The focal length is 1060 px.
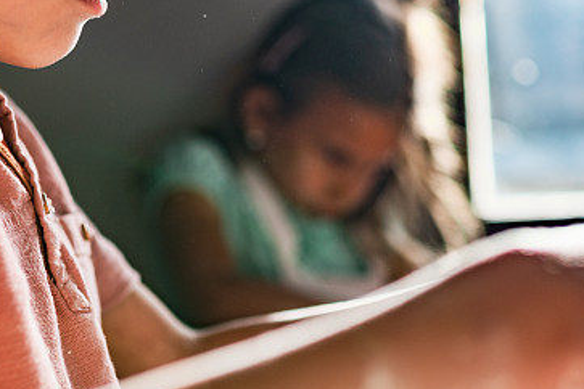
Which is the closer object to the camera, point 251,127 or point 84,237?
point 84,237

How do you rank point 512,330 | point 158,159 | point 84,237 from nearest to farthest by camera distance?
point 512,330, point 84,237, point 158,159

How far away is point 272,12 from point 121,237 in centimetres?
39

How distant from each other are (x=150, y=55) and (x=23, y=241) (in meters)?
0.82

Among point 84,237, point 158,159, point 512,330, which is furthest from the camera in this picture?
point 158,159

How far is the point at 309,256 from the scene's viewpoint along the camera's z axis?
1.69 meters

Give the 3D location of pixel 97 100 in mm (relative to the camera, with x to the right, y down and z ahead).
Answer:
(-246, -120, 1361)

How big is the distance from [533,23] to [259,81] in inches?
17.1

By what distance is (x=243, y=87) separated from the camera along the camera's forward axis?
1.59 m

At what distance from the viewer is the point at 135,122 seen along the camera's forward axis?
146 cm

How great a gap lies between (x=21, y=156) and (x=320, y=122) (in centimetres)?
109

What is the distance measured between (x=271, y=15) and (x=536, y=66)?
421mm

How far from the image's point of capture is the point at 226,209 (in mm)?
1602

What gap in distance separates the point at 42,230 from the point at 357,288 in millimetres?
1137

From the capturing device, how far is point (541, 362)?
1.12ft

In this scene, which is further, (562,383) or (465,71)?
(465,71)

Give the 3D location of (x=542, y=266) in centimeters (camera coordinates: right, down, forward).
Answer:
(8, 2, 35)

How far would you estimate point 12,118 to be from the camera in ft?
1.83

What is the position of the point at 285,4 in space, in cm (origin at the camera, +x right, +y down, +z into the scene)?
(-1, -28, 158)

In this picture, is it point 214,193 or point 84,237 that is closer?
point 84,237

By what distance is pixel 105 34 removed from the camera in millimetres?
1208

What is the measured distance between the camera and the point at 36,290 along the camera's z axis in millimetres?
515

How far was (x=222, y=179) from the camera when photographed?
1.58 meters
